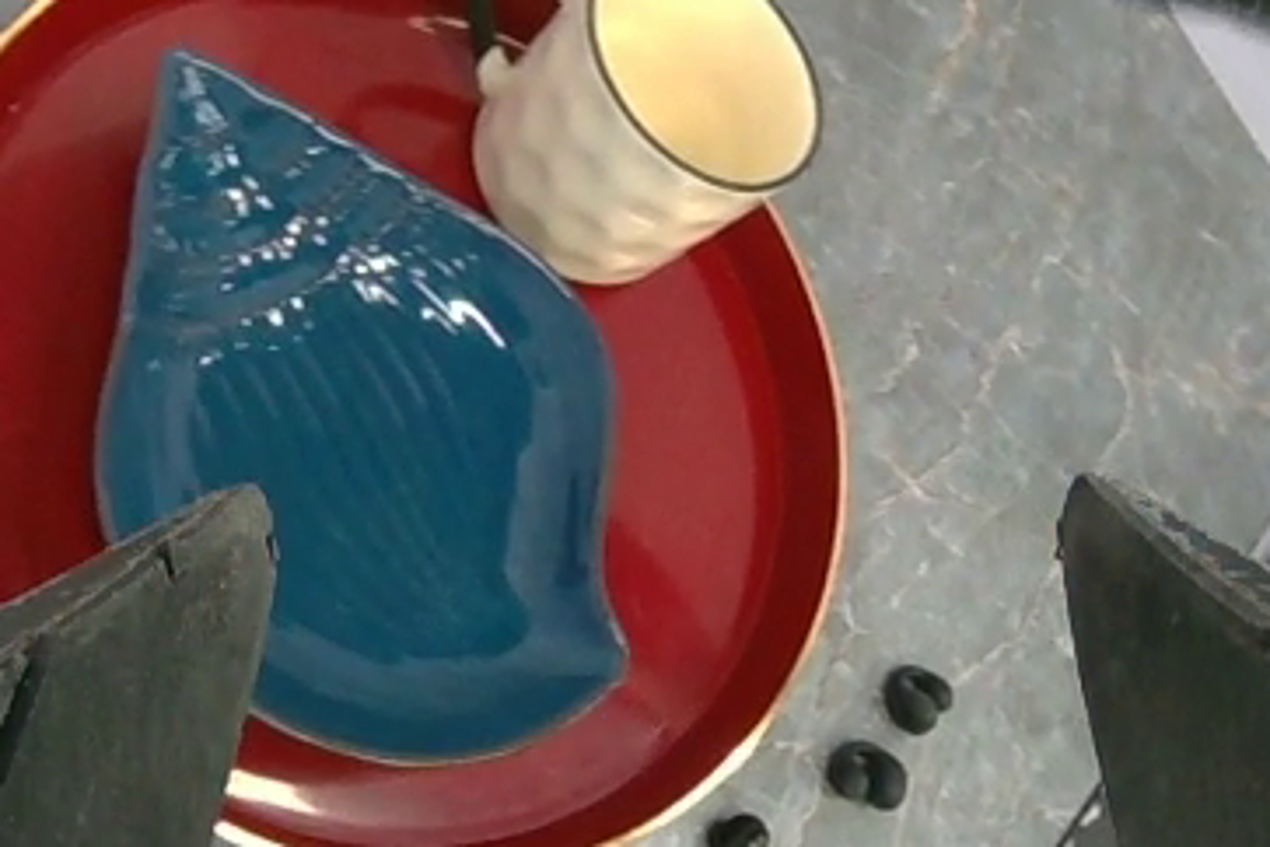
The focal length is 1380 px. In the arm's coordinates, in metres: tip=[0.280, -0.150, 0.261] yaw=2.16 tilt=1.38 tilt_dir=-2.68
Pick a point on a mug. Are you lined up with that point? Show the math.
Mug: at (638, 180)
Spot straight below the gripper: (134, 793)
Gap right in the image ~ 0.102 m
Gap up in the image ~ 0.174 m
Image right, in the arm's axes = (cos(yaw), sin(yaw)) = (cos(2.16), sin(2.16)) = (-0.556, 0.831)
Image up, in the arm's axes = (-sin(yaw), cos(yaw)) = (-0.831, -0.556)
Move = gap right * image right + gap up * image up = 0.102 * (-0.556, 0.831) + 0.174 * (-0.831, -0.556) = (-0.201, -0.012) m
New position = tip + move = (0.280, -0.150) + (-0.201, -0.012) = (0.079, -0.162) m
Distance to move = sqrt((-0.201)**2 + (-0.012)**2) = 0.201 m
Lined up (within 0.02 m)? 0.201 >= 0.02, so no
